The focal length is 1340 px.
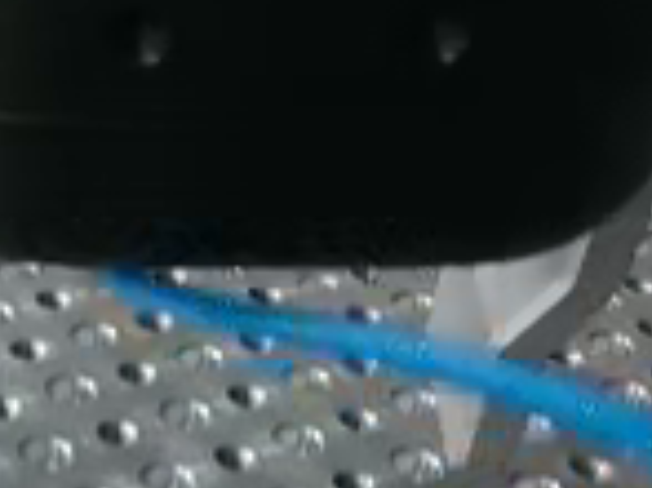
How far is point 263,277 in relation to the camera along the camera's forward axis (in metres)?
0.279

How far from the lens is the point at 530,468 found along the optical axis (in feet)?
0.777

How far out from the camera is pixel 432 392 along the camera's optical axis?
0.253 meters

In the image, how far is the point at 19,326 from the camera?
0.793ft

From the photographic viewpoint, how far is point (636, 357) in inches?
11.12

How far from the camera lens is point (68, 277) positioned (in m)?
0.263

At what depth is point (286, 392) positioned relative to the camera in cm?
24.2

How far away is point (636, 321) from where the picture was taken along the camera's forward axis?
298 millimetres

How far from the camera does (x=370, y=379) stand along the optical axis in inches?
9.94

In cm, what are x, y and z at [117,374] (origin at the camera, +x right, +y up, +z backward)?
(-3.6, -2.3, -23.5)
